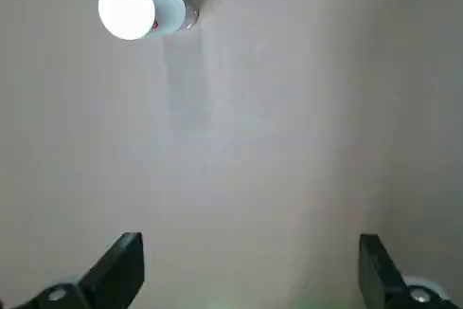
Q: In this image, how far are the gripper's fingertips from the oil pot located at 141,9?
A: 29.8 centimeters.
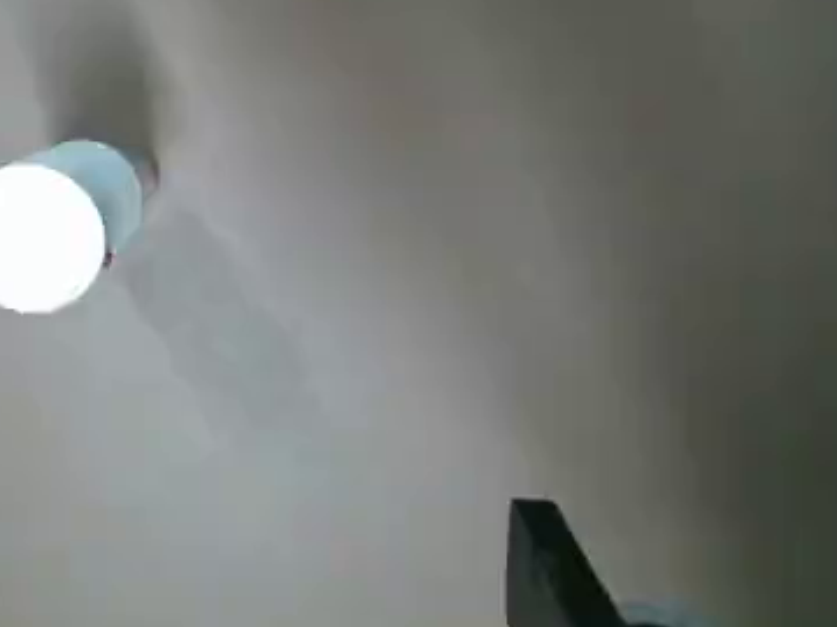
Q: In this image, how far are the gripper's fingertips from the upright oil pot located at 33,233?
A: 22.5 centimeters.
